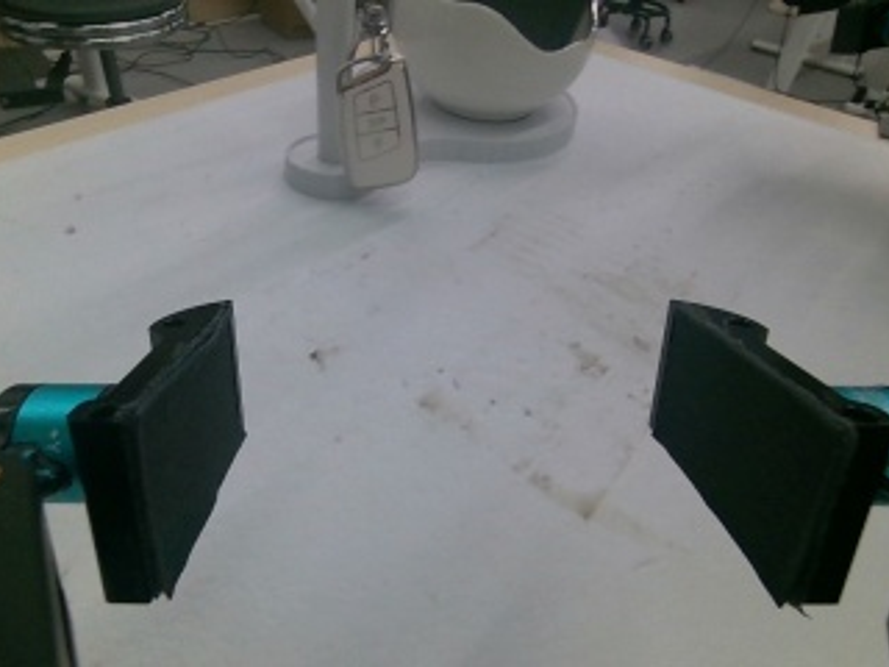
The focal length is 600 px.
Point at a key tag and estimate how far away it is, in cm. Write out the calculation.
Position in the image: (379, 143)
Endpoints: (340, 97), (410, 91)
Size in the image = √((410 − 340)² + (97 − 91)²) = 70 px
True size ≈ 3.5 cm
Depth = focal length × true size ÷ size in the image = 600 × 3.5 ÷ 70 = 30.0 cm
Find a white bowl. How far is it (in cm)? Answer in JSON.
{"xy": [487, 76], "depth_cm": 36.4}
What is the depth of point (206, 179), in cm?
35.2
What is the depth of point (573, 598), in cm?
18.1
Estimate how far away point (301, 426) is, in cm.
22.2
